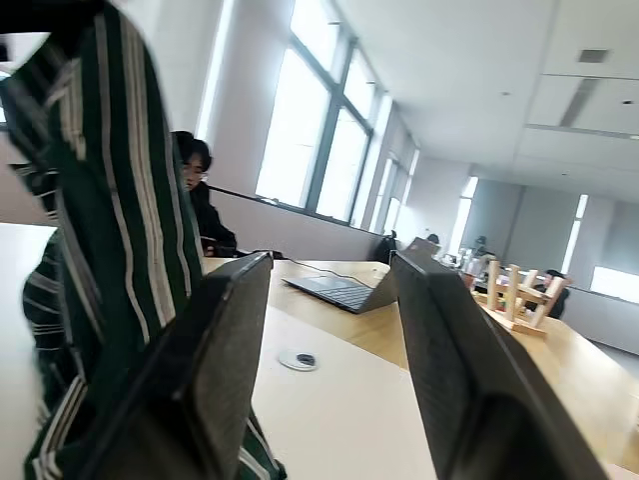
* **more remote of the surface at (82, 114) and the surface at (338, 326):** The surface at (338, 326).
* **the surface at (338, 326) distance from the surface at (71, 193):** 53.2 cm.
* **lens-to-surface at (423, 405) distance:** 7.3 cm.
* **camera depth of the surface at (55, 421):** 17.7 cm.
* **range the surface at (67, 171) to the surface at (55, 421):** 14.9 cm.
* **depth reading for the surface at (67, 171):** 13.5 cm.
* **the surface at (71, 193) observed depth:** 13.9 cm.
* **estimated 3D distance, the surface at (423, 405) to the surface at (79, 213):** 16.5 cm.
